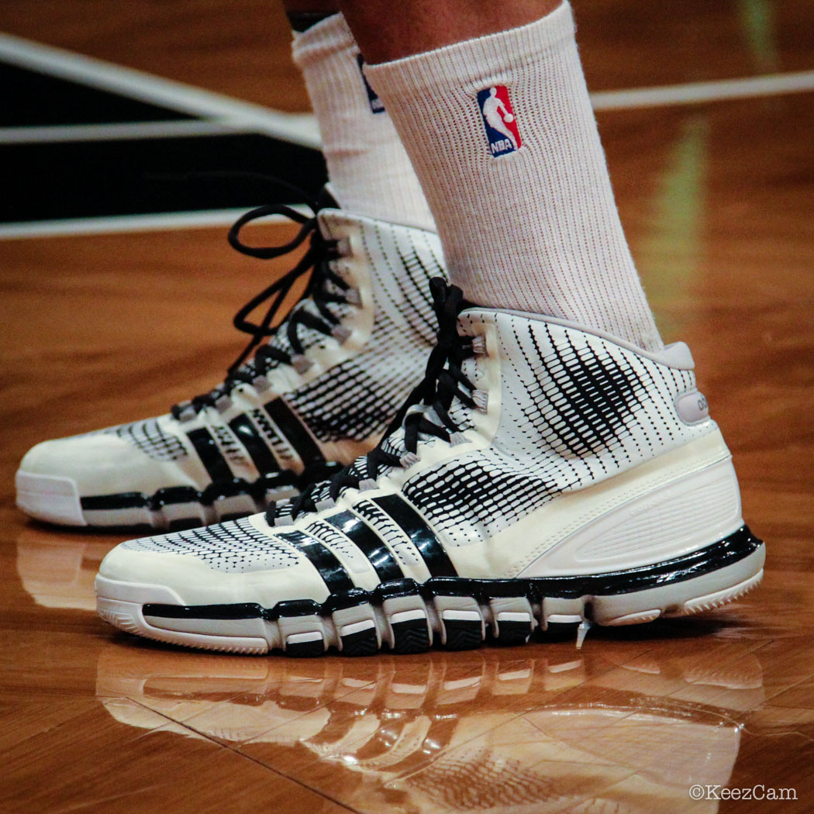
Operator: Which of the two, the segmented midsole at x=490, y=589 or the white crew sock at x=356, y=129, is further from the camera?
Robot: white crew sock
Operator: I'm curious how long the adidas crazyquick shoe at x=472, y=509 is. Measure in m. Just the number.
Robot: 0.310
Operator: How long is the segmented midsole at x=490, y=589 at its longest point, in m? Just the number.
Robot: 0.296
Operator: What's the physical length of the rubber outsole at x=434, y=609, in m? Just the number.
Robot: 0.316
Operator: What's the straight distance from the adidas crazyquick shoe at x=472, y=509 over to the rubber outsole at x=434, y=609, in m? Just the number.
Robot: 0.052
